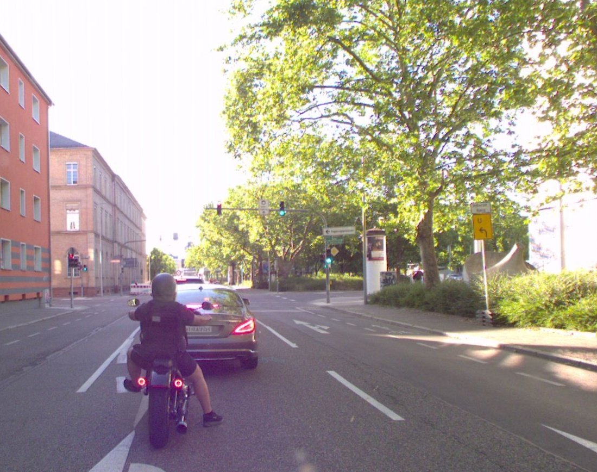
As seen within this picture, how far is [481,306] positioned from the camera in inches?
676

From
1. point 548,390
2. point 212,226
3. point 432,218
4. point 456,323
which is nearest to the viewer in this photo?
point 548,390

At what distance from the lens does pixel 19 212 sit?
24.0 m

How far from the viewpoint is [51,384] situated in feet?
23.2

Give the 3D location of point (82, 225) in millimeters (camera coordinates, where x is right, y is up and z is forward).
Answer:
(-19997, 1000, 45566)

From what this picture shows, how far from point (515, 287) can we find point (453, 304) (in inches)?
128

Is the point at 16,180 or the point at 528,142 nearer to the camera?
the point at 528,142

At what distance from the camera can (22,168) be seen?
2466cm

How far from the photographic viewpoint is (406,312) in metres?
21.5

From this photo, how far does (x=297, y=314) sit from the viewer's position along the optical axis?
2235 cm

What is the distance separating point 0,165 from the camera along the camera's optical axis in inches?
850

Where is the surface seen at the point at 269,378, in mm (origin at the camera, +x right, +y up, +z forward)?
(-496, -2108, 7887)

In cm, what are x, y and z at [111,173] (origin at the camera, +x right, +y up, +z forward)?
(-2109, 701, 5631)

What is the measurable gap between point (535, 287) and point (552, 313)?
101 cm

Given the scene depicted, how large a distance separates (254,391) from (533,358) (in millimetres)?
6258

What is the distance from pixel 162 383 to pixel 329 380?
155 inches

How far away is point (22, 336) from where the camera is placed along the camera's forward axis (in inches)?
540

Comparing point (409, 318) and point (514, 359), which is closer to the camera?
point (514, 359)

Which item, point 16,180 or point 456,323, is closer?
point 456,323

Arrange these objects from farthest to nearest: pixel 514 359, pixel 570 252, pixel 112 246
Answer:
1. pixel 112 246
2. pixel 570 252
3. pixel 514 359

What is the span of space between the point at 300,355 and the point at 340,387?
9.66 ft

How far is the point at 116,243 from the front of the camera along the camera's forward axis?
57.9 meters

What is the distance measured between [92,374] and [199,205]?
68.0 meters
